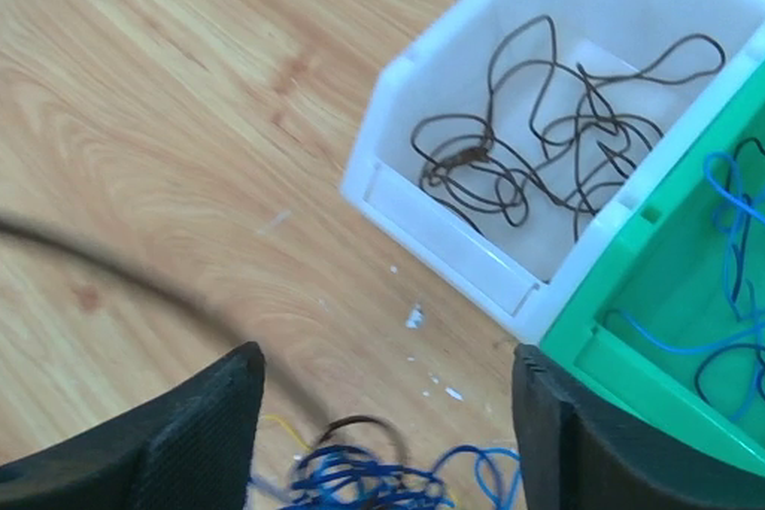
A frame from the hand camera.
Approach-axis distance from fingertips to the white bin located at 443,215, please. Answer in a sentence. In the gripper's forward direction, the gap from the tips to the white bin located at 443,215 measures 0.125 m.
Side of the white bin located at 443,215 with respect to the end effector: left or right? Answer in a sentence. To bring the tool in line with the white bin located at 443,215, nudge it right.
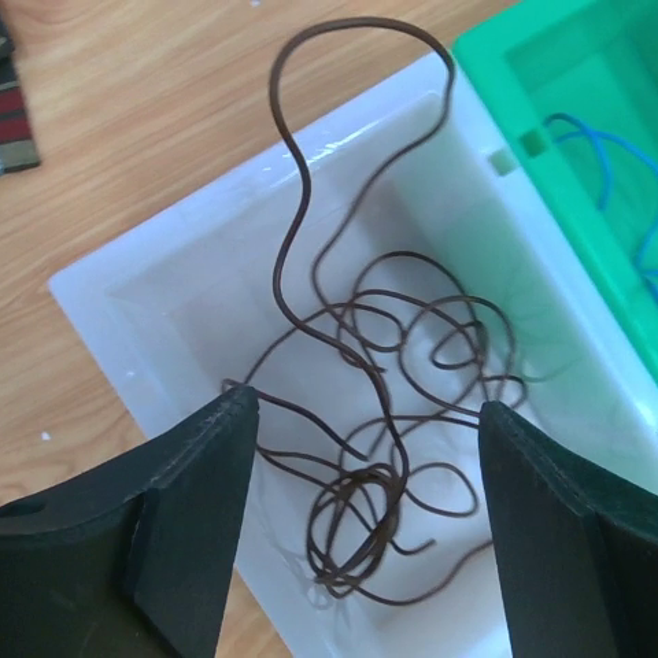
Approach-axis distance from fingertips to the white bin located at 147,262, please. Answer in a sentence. In the gripper's forward direction, the gap from the tips to the white bin located at 147,262 measures 0.024 m.
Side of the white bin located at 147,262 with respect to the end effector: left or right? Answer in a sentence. To bring the tool in line with the white bin located at 147,262, nudge it left.
